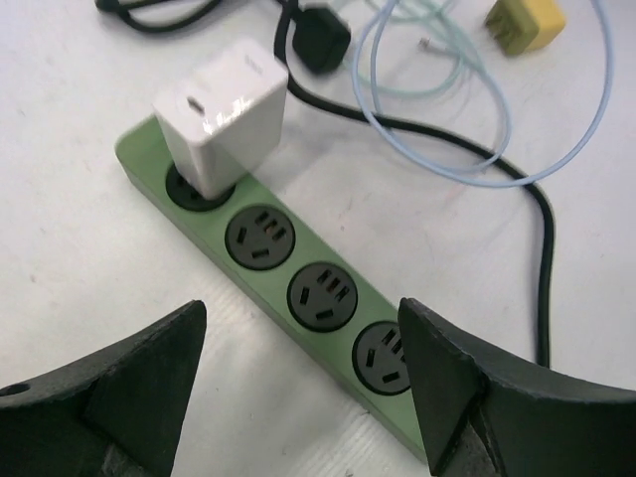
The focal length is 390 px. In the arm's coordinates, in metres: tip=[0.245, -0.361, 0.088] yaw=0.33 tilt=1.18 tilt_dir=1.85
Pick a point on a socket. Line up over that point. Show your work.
Socket: at (321, 292)
Where the gripper would land: (294, 321)
Error right in the picture ≈ 0.013 m
Error up in the picture ≈ 0.014 m
Picture right, in the arm's axes = (cos(yaw), sin(yaw)) = (cos(0.33), sin(0.33)) = (0.946, 0.324)
Picture up, in the arm's axes = (-sin(yaw), cos(yaw)) = (-0.324, 0.946)
Move = error right · picture right + error up · picture up = 0.013 · (0.946, 0.324) + 0.014 · (-0.324, 0.946) = (0.008, 0.017) m
New position = tip + move = (0.245, -0.361) + (0.008, 0.017) = (0.253, -0.344) m
Distance to move = √(0.008² + 0.017²) = 0.019 m
Lined up already (within 0.02 m)? 0.019 < 0.02, so yes
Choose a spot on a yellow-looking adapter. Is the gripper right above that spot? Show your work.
Yellow-looking adapter: at (522, 25)
Where the gripper would land: (294, 321)
Error right in the picture ≈ 0.167 m
Error up in the picture ≈ 0.226 m
Picture right, in the arm's axes = (cos(yaw), sin(yaw)) = (cos(0.33), sin(0.33)) = (0.946, 0.324)
Picture up, in the arm's axes = (-sin(yaw), cos(yaw)) = (-0.324, 0.946)
Move = error right · picture right + error up · picture up = 0.167 · (0.946, 0.324) + 0.226 · (-0.324, 0.946) = (0.085, 0.268) m
New position = tip + move = (0.245, -0.361) + (0.085, 0.268) = (0.330, -0.093) m
Distance to move = √(0.085² + 0.268²) = 0.281 m
Lined up (within 0.02 m)? 0.281 ≥ 0.02, so no
